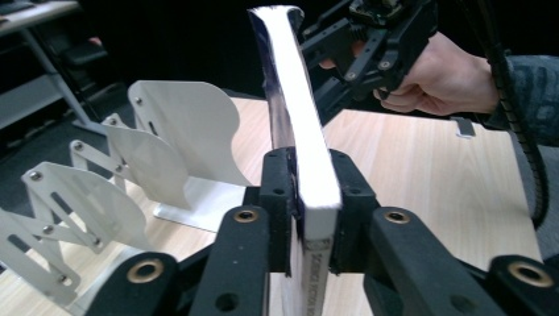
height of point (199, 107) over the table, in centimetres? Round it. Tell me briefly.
Measured up from the table, point (199, 107) is at 14 cm.

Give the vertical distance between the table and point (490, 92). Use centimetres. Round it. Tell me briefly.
Measured up from the table, point (490, 92) is at 17 cm.

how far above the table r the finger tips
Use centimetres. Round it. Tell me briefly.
The tool tip's height over the table is 23 cm.

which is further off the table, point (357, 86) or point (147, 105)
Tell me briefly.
The one that's higher is point (357, 86).

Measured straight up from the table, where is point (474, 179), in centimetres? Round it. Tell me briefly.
Relative to the table, the height of point (474, 179) is 0 cm.

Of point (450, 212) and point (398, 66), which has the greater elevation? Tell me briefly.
Of point (450, 212) and point (398, 66), point (398, 66) is higher.

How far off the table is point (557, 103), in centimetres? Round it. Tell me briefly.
Relative to the table, the height of point (557, 103) is 16 cm.

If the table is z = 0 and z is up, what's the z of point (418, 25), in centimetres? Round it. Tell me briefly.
Measured up from the table, point (418, 25) is at 24 cm.

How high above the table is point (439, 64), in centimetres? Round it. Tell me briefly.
Point (439, 64) is 20 cm above the table.

